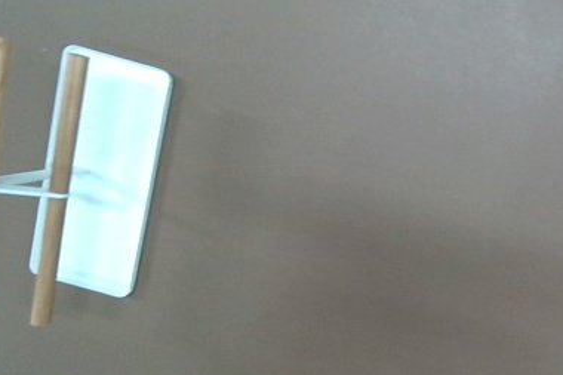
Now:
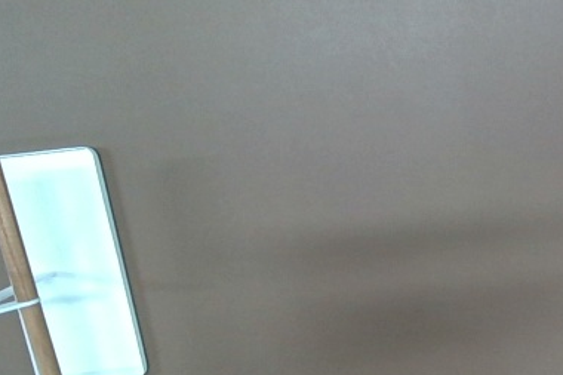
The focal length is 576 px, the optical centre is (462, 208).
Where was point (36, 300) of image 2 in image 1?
[65, 195]
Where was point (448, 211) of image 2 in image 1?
[465, 260]
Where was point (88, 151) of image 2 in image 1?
[166, 76]
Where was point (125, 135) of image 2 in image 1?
[204, 75]
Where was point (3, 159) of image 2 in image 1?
[91, 56]
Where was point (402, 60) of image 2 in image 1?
[480, 108]
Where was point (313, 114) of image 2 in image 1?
[380, 124]
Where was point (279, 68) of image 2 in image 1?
[367, 71]
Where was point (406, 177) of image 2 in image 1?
[440, 214]
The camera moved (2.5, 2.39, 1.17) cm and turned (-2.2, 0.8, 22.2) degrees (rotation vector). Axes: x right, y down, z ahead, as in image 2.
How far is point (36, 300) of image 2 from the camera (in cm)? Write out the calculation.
In image 1: (65, 195)
Lens distortion: too large to triangulate
Depth by eye ≈ 47.1 cm
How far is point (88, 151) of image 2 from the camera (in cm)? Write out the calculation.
In image 1: (166, 76)
Lens distortion: small
Corrected for the turn = (166, 76) rotated by (2.2, -0.8, -22.2) degrees = (122, 177)
Shift in x = 122 - 88 = 34 px
Pixels from centre = 122 - 462 = -340 px
Depth = (focal length × move right - pixels from centre × move ahead) / shift = (576 × 2.5 - (-340) × 1.17) / 34 = (1440 - (-397.8)) / 34 = 1837.8 / 34 = 54.1 cm
